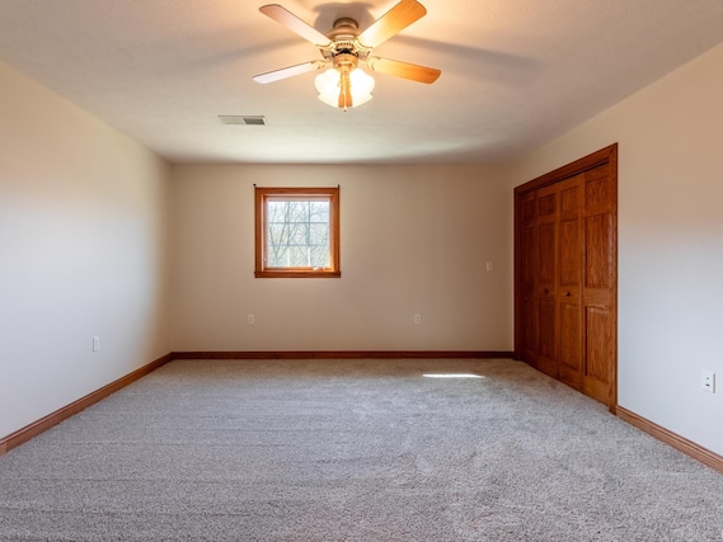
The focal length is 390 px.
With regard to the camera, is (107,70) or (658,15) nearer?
(658,15)

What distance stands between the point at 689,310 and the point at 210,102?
345 centimetres

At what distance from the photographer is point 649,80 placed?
2608 millimetres

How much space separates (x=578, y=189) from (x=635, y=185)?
722 millimetres

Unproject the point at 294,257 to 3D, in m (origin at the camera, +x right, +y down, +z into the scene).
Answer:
(-0.83, -0.17, 4.71)

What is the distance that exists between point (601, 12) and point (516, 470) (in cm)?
234

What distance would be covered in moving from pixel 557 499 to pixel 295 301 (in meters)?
3.33

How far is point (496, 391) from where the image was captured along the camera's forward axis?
347cm

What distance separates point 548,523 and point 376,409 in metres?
1.49

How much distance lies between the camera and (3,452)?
2174 millimetres

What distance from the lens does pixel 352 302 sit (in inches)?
183

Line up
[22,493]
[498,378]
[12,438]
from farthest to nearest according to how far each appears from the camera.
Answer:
[498,378], [12,438], [22,493]

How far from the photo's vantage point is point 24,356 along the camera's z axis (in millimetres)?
2366

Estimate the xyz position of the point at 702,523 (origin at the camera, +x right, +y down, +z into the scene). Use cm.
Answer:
(144, 108, 170)

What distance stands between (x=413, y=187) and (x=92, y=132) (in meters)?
3.27

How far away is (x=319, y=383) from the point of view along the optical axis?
12.0 feet

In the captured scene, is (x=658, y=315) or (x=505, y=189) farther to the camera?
(x=505, y=189)

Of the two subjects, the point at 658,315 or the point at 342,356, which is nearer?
the point at 658,315

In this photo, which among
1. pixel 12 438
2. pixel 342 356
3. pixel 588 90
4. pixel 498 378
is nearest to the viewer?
pixel 12 438

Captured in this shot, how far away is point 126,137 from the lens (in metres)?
3.55

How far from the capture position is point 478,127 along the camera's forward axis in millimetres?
3432

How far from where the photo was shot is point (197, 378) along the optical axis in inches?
148

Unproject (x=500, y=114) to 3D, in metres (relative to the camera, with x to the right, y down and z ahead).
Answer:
(1.11, -1.26, 3.16)
